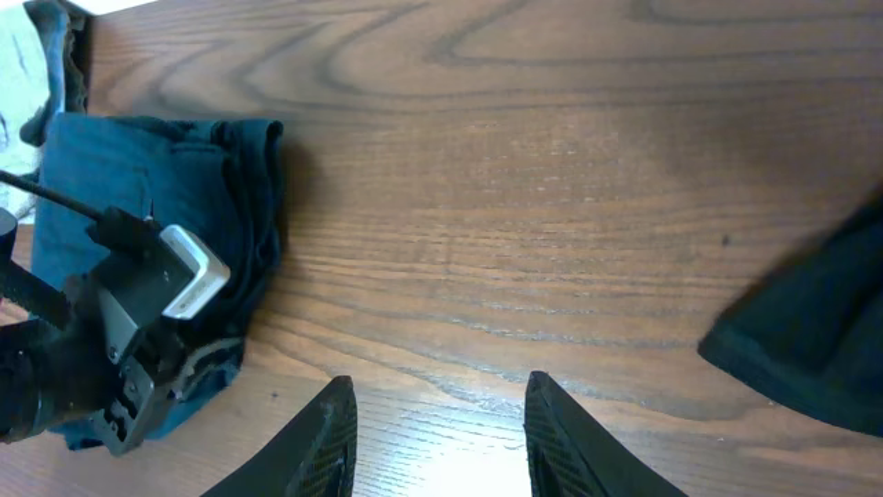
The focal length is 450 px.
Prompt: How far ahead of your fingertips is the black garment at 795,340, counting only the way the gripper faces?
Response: Approximately 10.5 cm.

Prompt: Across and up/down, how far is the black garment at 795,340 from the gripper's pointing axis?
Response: Right by 17.1 cm, down by 5.8 cm.

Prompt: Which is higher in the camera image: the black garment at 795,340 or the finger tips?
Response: The black garment at 795,340.

